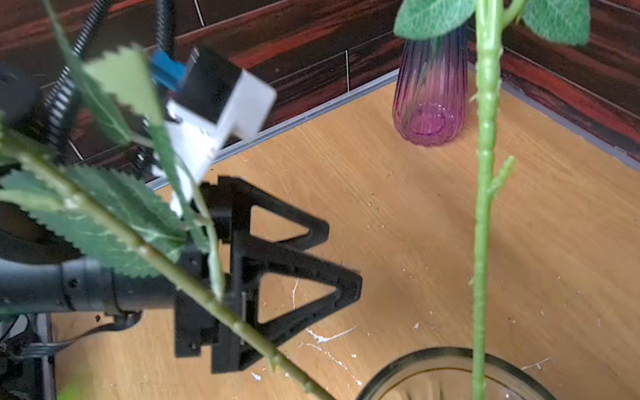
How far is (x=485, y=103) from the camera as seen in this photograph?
0.14m

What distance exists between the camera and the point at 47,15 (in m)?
0.47

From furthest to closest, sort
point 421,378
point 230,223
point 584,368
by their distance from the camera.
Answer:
point 584,368
point 230,223
point 421,378

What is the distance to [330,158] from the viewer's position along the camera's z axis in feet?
1.94

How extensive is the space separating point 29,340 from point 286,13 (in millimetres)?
519

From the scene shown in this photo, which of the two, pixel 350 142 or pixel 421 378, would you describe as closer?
pixel 421 378

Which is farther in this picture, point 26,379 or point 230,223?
point 26,379

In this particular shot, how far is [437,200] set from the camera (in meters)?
0.52

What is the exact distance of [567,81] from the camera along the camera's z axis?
1.905 ft

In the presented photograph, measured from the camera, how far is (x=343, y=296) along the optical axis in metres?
0.23

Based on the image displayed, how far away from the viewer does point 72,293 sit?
8.33 inches

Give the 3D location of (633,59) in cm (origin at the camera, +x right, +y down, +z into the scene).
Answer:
(38.5, -16.0, 49.3)

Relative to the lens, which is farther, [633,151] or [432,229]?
[633,151]

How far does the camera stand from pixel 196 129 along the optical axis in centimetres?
20.9

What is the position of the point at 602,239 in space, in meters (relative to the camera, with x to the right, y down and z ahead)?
(0.319, 0.042, 0.450)

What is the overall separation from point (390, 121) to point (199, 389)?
1.440 feet

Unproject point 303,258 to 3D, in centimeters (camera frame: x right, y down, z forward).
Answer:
(-0.9, 2.9, 21.2)

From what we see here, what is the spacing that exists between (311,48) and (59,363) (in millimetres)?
540

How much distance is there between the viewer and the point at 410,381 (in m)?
0.18

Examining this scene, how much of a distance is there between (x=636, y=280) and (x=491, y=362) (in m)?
0.35

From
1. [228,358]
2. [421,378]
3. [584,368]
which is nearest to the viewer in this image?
[421,378]

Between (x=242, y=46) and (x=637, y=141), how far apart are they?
56.3cm

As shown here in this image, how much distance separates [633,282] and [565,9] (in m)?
0.40
